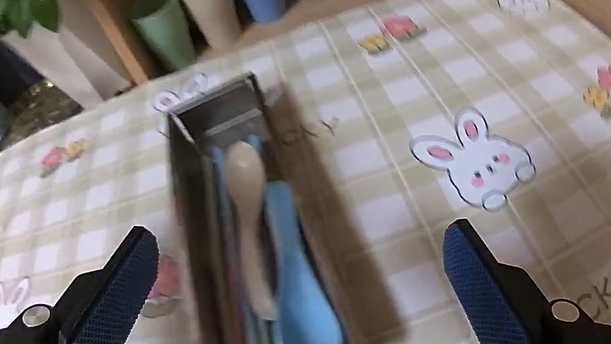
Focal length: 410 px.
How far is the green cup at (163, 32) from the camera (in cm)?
55.2
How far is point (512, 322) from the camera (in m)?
0.070
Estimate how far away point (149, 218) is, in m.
0.350
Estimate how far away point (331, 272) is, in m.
0.227
